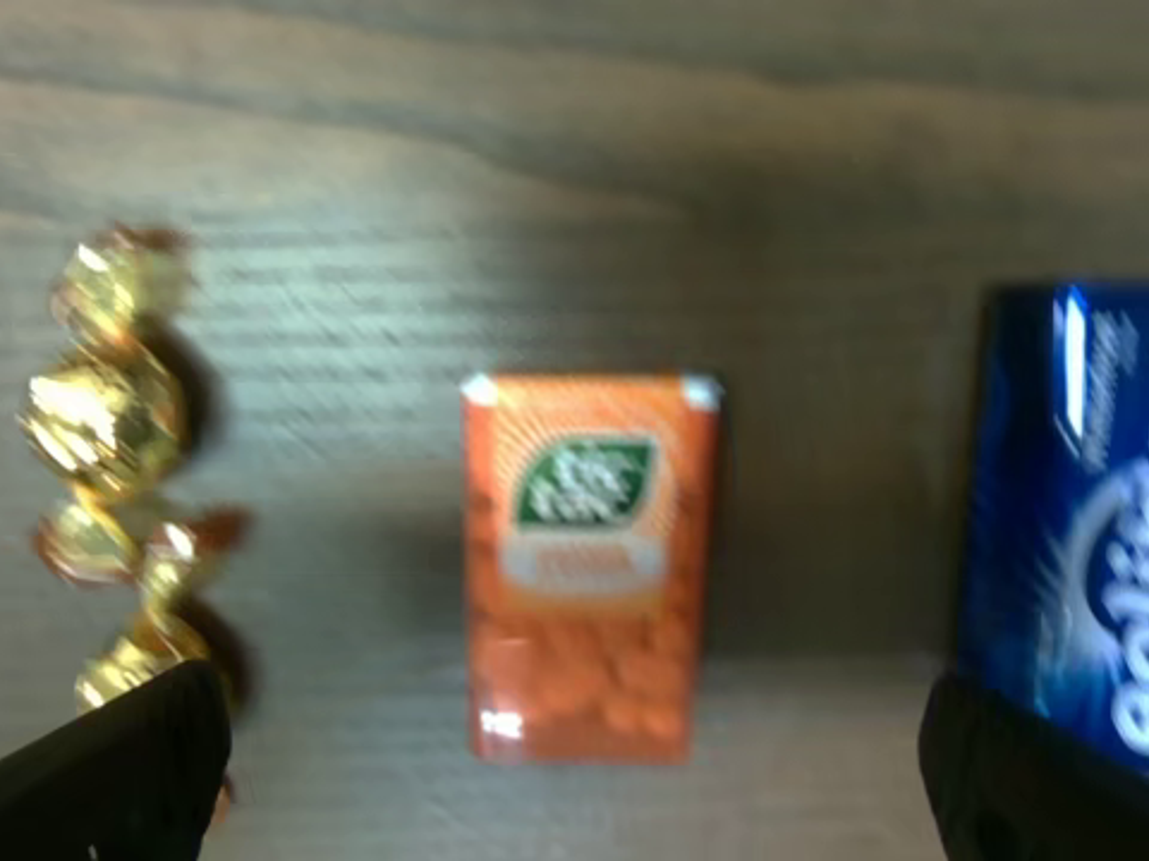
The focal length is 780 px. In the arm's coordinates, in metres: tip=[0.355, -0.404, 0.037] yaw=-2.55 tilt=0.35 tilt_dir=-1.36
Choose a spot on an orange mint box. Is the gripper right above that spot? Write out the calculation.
Orange mint box: at (582, 565)
Going straight down, the gripper lands at: (547, 635)
Offset right in the image ≈ 0.005 m
Offset up in the image ≈ 0.011 m
Image right, in the arm's axes = (cos(yaw), sin(yaw)) = (cos(-2.55), sin(-2.55)) = (-0.830, -0.558)
Image up, in the arm's axes = (-sin(yaw), cos(yaw)) = (0.558, -0.830)
Move = offset right × image right + offset up × image up = 0.005 × (-0.830, -0.558) + 0.011 × (0.558, -0.830) = (0.002, -0.012) m
Target = tip + move = (0.355, -0.404) + (0.002, -0.012) = (0.357, -0.416) m
Distance to move = √(0.002² + (-0.012)²) = 0.012 m
Lined up (within 0.02 m)? 0.012 < 0.02, so yes
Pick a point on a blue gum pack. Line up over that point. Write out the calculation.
Blue gum pack: at (1133, 529)
Going straight down, the gripper lands at: (547, 635)
Offset right in the image ≈ 0.084 m
Offset up in the image ≈ 0.019 m
Image right, in the arm's axes = (cos(yaw), sin(yaw)) = (cos(-2.55), sin(-2.55)) = (-0.830, -0.558)
Image up, in the arm's axes = (-sin(yaw), cos(yaw)) = (0.558, -0.830)
Move = offset right × image right + offset up × image up = 0.084 × (-0.830, -0.558) + 0.019 × (0.558, -0.830) = (-0.059, -0.063) m
Target = tip + move = (0.355, -0.404) + (-0.059, -0.063) = (0.296, -0.467) m
Distance to move = √((-0.059)² + (-0.063)²) = 0.086 m
Lined up already (within 0.02 m)? 0.086 ≥ 0.02, so no
